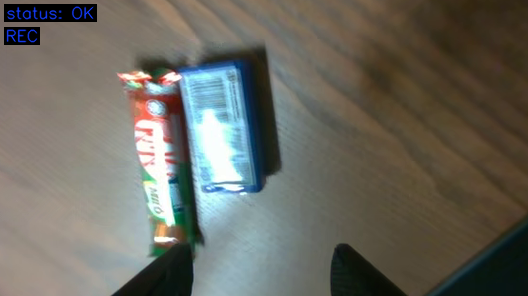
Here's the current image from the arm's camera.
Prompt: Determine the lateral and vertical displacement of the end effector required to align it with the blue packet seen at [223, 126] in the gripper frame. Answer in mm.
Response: left 19 millimeters and up 7 millimeters

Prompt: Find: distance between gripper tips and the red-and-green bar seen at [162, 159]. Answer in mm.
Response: roughly 123 millimeters

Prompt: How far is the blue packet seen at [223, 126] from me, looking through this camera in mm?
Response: roughly 175 millimeters

